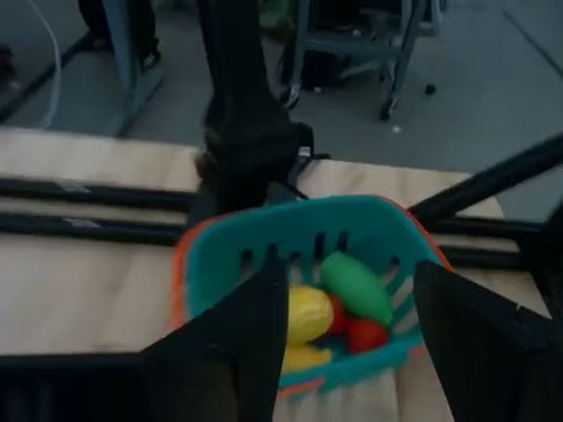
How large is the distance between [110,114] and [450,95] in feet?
7.214

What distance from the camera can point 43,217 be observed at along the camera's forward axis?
0.459 m

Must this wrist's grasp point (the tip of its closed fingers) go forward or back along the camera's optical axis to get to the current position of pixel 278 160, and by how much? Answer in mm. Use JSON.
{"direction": "forward", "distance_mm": 251}

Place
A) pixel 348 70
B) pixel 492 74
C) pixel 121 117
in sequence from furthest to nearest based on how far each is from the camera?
1. pixel 492 74
2. pixel 348 70
3. pixel 121 117

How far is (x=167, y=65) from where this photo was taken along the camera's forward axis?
2.636 metres

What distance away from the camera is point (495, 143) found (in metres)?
2.225

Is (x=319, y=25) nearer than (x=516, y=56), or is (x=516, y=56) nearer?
(x=319, y=25)

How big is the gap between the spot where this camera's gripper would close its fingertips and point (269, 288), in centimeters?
3.3

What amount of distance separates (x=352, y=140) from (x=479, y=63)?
1756mm

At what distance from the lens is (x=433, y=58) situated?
9.959 feet

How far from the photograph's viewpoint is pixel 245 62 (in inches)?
12.82

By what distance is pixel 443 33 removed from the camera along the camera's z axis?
346.8 cm

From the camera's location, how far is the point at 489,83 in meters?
2.793

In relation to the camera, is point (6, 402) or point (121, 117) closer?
point (6, 402)

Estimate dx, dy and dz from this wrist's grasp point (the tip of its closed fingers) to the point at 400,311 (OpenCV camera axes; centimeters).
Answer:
(9.7, 7.9, 25.7)

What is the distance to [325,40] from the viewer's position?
2165mm

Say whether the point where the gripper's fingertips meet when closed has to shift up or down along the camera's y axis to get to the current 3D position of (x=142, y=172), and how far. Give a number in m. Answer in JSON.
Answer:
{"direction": "up", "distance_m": 0.072}

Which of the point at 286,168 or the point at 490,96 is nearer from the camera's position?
the point at 286,168

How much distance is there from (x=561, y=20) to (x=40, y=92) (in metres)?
5.184

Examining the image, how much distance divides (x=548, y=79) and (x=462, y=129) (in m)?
1.382

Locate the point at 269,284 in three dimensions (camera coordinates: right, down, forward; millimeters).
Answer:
(-3, 17, 87)

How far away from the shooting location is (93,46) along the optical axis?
2725 mm

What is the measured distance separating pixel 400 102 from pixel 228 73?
2.396m

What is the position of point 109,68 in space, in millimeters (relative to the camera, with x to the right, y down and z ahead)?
(-1083, -905, 2521)

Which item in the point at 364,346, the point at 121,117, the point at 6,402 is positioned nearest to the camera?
the point at 6,402

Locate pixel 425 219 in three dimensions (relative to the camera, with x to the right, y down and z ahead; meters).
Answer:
(0.149, 0.009, 0.381)

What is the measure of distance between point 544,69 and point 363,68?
6.034 feet
